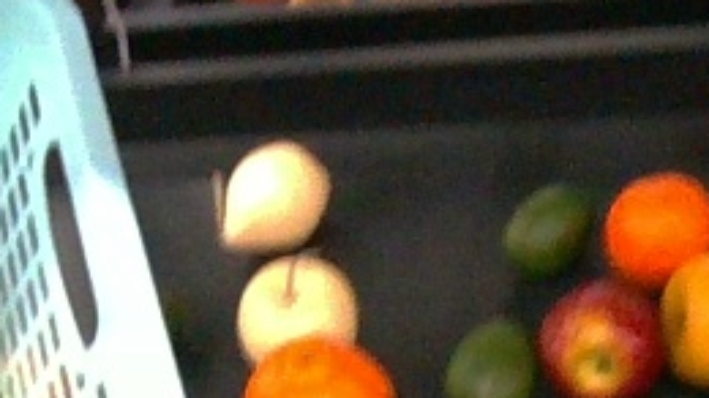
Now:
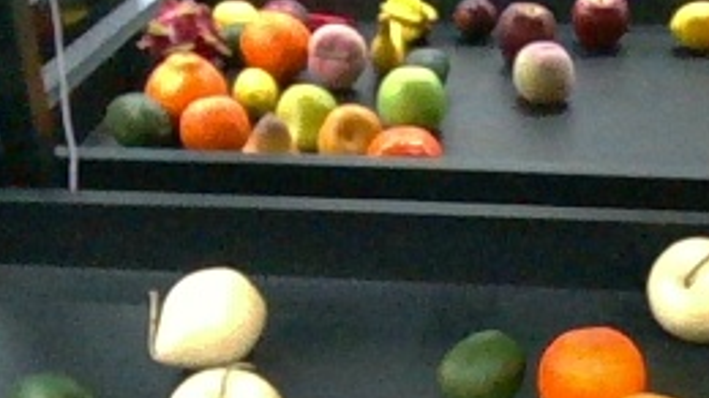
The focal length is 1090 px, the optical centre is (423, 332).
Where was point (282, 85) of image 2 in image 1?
out of view
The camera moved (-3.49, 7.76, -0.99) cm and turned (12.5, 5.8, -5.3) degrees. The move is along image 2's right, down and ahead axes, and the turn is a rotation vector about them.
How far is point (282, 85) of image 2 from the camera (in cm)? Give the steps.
Match in image 1: out of view, so can't triangulate
Estimated depth ~ 143.9 cm
